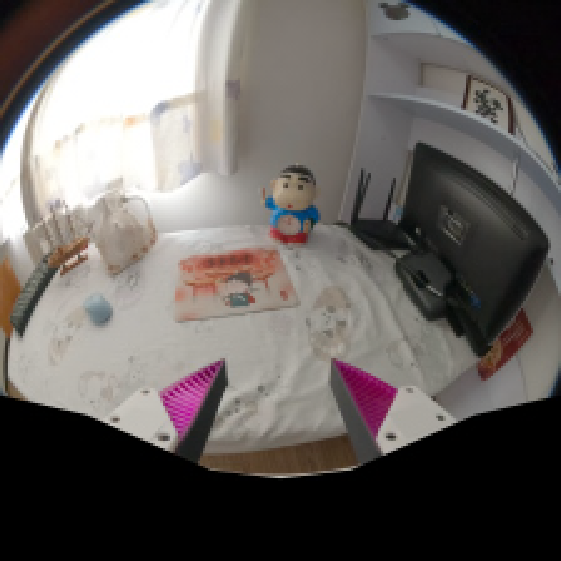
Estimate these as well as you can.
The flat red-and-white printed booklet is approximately 258 millimetres in width.
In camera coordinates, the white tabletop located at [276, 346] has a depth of 387 millimetres.
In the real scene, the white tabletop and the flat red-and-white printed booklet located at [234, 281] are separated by 187 millimetres, point to point.
